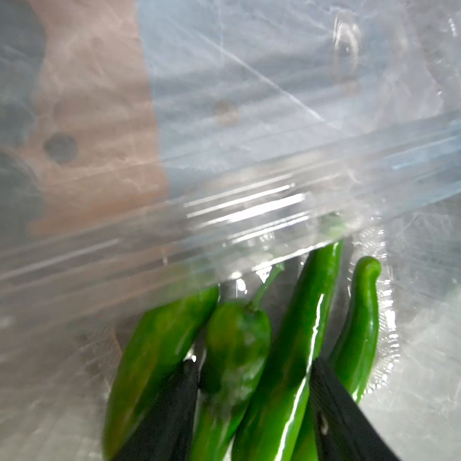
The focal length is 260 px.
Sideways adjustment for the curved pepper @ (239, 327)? left: 0.006m
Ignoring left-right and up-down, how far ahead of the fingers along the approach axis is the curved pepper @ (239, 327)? 0.006m
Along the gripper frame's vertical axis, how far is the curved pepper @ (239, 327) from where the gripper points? up: 0.015m
